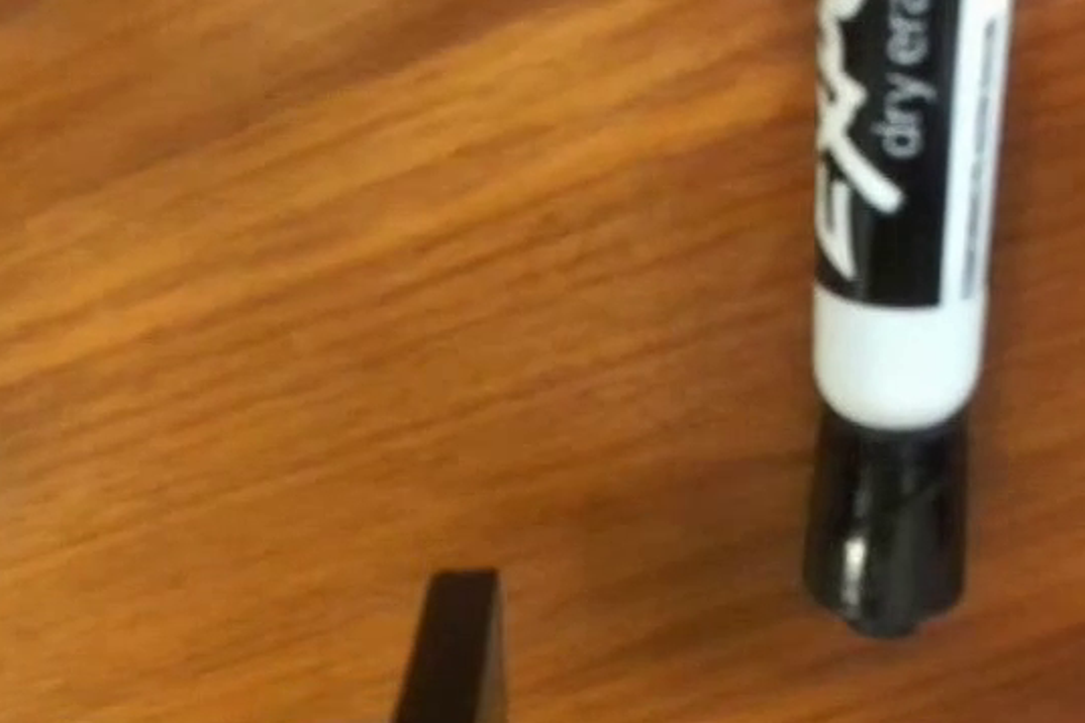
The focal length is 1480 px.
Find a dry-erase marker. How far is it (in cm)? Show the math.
Position in the image: (908, 124)
Edge pixels: (814, 168), (997, 180)
Apparent span = sqrt((997 - 814)^2 + (180 - 168)^2) = 183 px
True span: about 1.8 cm
Depth = focal length * true span / apparent span = 1480 * 1.8 / 183 = 14.6 cm
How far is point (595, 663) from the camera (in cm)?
19.4
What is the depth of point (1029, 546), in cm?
17.8
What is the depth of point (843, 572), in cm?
16.7
